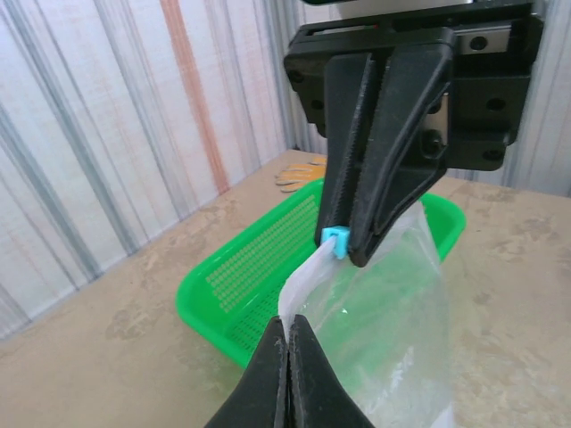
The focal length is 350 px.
- Depth of the surface at (224,265) from the viewer?
- 49.4 cm
- Depth of the surface at (177,95) from the viewer?
- 72.3 cm
- Depth of the surface at (144,45) from the viewer?
- 64.5 cm
- Depth of the surface at (214,407) from the viewer?
- 40.8 cm
